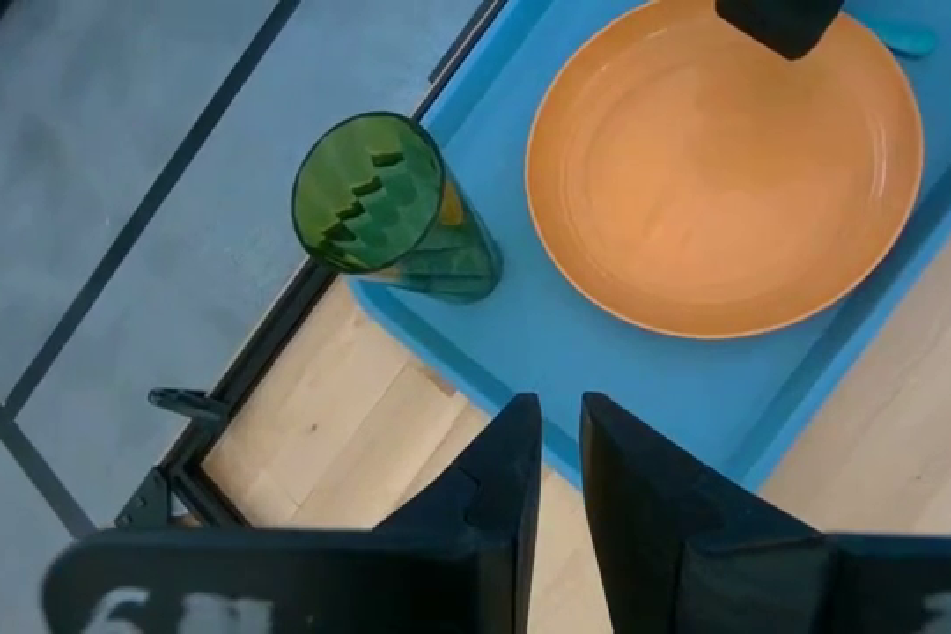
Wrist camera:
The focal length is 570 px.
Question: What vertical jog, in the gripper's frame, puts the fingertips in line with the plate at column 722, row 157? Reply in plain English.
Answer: The gripper's vertical error to the plate at column 722, row 157, expressed in its own frame, is 2.9 cm up.

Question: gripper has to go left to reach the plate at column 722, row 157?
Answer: no

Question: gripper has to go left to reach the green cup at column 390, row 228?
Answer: yes

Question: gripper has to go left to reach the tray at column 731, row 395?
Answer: no

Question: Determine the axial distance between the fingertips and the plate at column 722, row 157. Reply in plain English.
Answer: Measured along the approach axis, the fingertips are short of the plate at column 722, row 157 by 31.7 cm.

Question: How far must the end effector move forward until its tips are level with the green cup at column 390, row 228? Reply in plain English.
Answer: Ignoring sideways offset, the green cup at column 390, row 228 is ahead of the fingertips along the gripper's pointing direction by 26.7 cm.

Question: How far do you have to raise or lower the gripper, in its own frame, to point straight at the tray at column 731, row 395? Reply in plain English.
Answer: In gripper coordinates, the vertical correction needed to align with the tray at column 731, row 395 is 11.9 cm down.

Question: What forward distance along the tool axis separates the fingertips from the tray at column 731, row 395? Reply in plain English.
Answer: The gripper's remaining advance to be level with the tray at column 731, row 395 is 24.3 cm.

